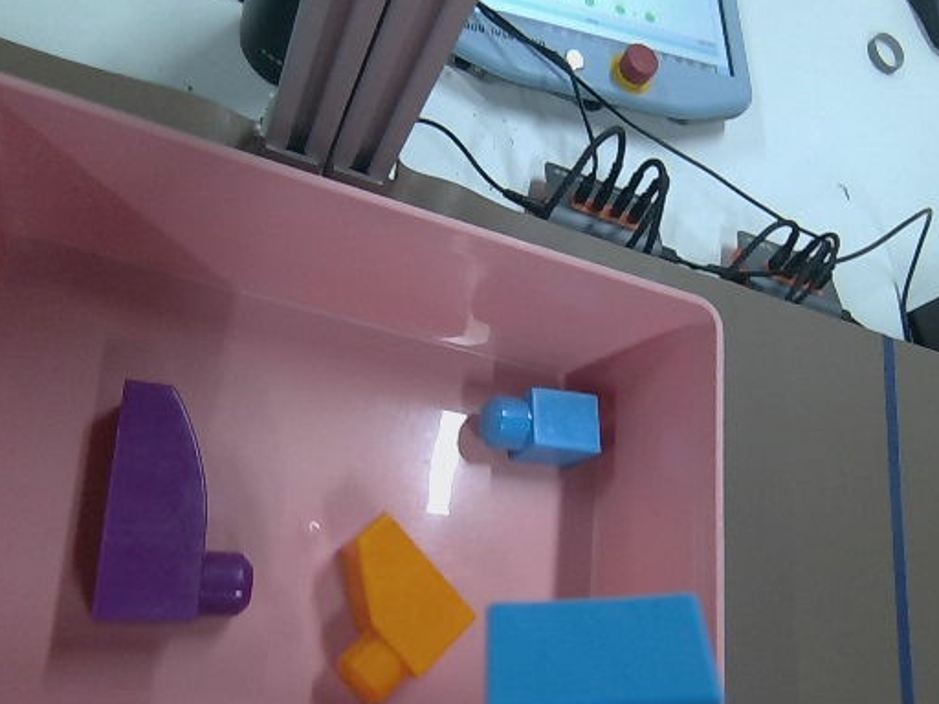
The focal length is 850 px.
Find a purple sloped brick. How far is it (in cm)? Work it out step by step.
Pixel: (151, 508)
Edges: (168, 621), (192, 427)
Size in the image = sqrt((192 - 168)^2 + (621 - 427)^2) = 195 px
Physical size: about 7.9 cm
Distance = focal length * physical size / size in the image = 850 * 7.9 / 195 = 34.4 cm
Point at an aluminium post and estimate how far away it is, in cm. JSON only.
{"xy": [358, 66], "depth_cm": 36.4}
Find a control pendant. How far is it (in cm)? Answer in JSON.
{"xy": [624, 30], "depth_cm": 69.4}
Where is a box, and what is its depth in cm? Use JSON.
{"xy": [642, 340], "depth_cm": 43.9}
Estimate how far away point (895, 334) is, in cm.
77.2
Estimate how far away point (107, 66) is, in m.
0.535
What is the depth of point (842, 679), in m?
0.505
